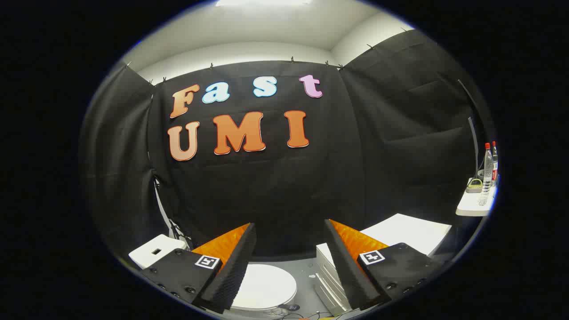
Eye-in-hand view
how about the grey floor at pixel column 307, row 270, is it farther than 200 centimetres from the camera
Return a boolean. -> False
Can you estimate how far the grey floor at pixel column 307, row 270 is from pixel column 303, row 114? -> approx 159.7 centimetres
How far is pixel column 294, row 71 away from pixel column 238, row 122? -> They're about 82.1 centimetres apart.
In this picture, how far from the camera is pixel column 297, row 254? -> Close to 119.9 centimetres.
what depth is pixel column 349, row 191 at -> Maybe 117.0 centimetres.
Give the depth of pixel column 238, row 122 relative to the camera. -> I'd estimate 104.6 centimetres.
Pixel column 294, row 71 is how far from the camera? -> The depth is 114.6 centimetres.
